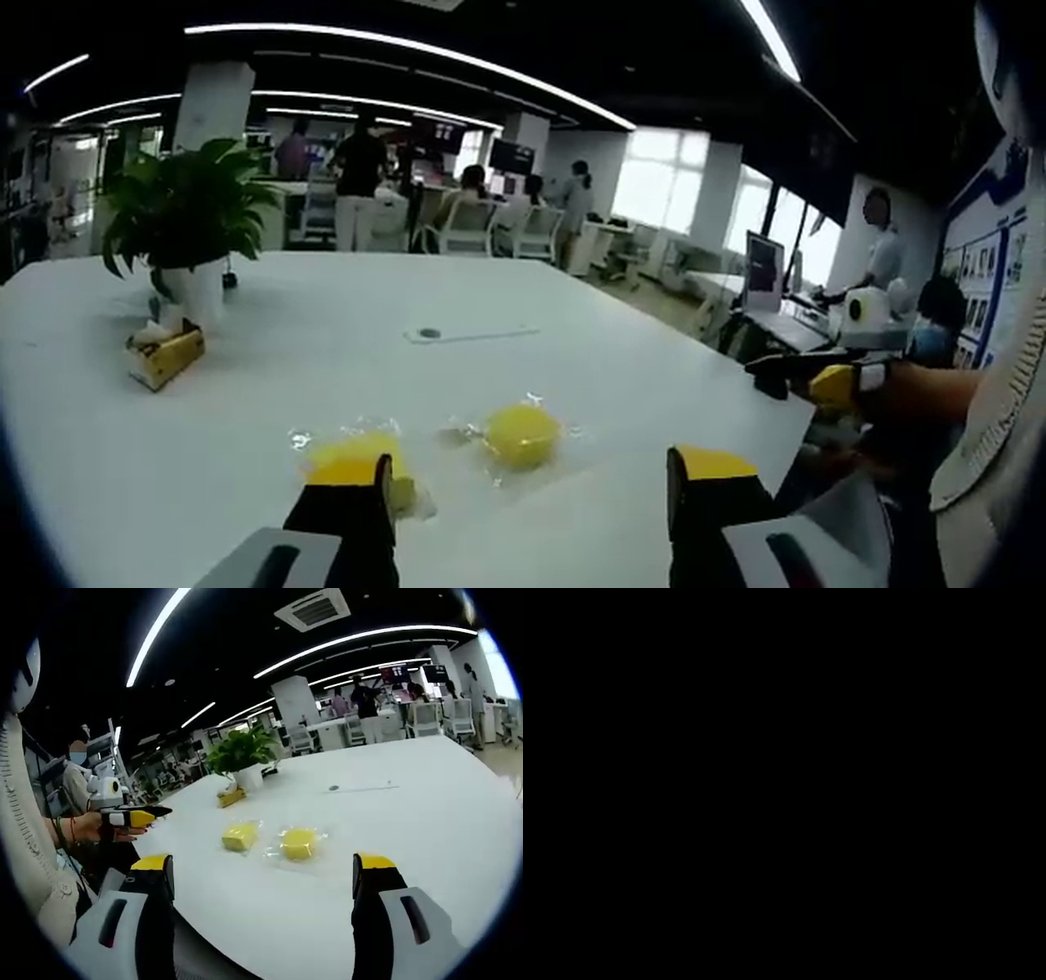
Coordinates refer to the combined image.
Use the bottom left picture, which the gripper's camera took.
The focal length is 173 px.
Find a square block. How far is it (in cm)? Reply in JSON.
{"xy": [239, 836], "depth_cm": 45.4}
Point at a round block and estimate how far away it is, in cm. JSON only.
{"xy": [297, 842], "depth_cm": 34.9}
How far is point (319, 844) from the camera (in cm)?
36.8
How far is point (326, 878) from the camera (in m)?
0.27
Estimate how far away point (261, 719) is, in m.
5.49
